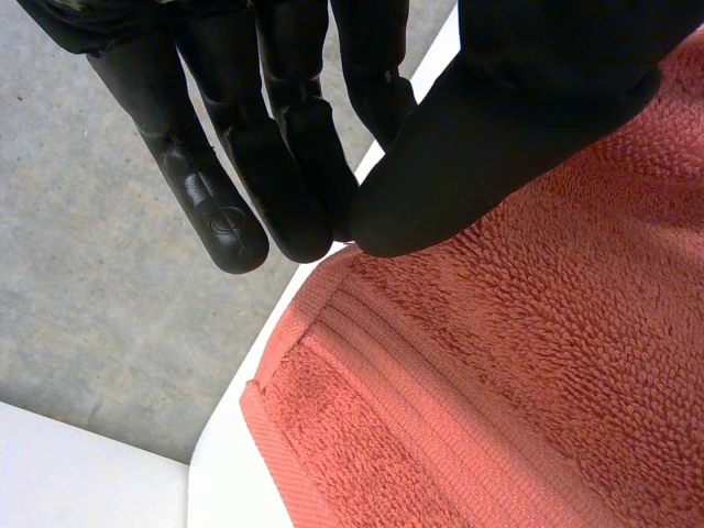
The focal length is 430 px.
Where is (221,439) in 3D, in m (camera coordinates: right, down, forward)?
(-0.157, 0.205, 0.513)

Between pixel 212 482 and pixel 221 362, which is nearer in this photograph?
pixel 212 482

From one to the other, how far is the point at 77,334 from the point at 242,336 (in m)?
0.201

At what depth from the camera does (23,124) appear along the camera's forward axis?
1.577ft

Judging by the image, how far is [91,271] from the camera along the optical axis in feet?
1.728

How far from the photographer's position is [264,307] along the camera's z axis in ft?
1.983

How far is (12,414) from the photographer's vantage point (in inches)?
19.73

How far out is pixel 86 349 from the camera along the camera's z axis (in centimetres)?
53.9

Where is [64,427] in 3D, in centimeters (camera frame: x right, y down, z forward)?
(-35.4, 19.6, 52.4)

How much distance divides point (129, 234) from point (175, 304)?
10.4 cm

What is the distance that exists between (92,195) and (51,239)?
71mm

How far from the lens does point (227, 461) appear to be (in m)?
0.456

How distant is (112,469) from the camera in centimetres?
49.9

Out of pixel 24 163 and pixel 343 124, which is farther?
pixel 343 124

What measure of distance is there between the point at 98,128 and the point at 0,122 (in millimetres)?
95

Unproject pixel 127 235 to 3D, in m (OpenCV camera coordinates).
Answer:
(-0.281, -0.040, 0.534)

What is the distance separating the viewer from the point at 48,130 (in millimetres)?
489

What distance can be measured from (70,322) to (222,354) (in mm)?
189

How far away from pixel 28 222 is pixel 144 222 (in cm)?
12.4

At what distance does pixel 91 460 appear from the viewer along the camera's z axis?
19.50 inches
